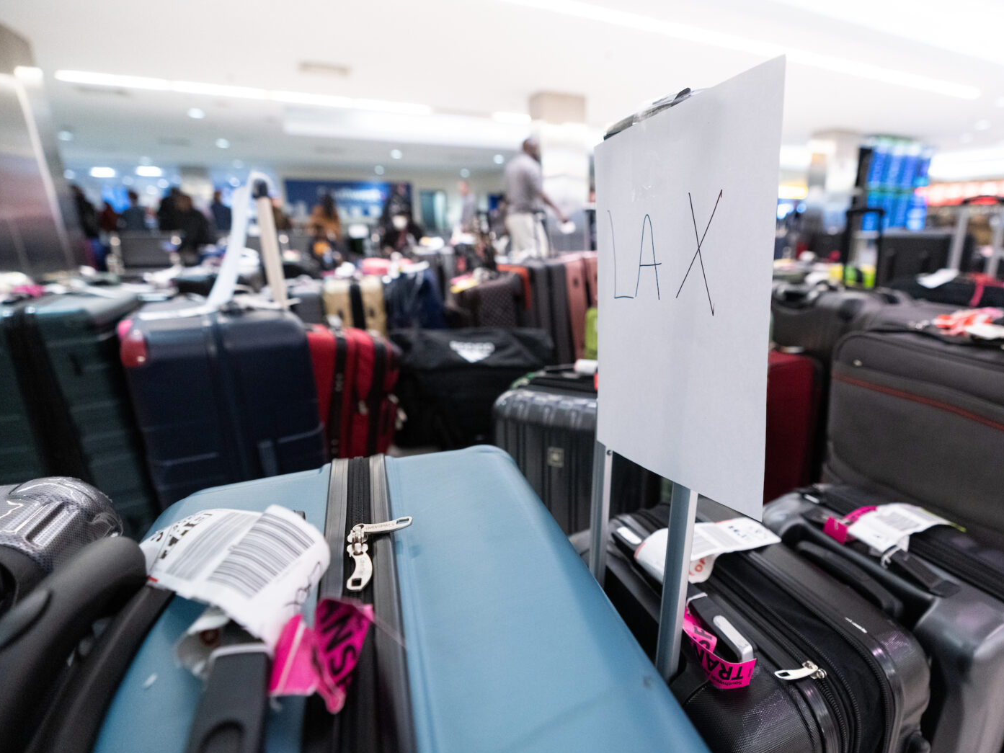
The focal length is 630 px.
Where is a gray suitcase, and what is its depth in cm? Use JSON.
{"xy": [822, 314], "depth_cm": 152.6}
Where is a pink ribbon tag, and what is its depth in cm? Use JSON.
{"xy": [321, 652], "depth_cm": 45.6}
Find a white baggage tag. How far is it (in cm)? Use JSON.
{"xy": [241, 563], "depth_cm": 45.8}
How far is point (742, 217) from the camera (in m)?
0.447
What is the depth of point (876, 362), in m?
1.028
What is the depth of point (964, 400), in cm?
91.1
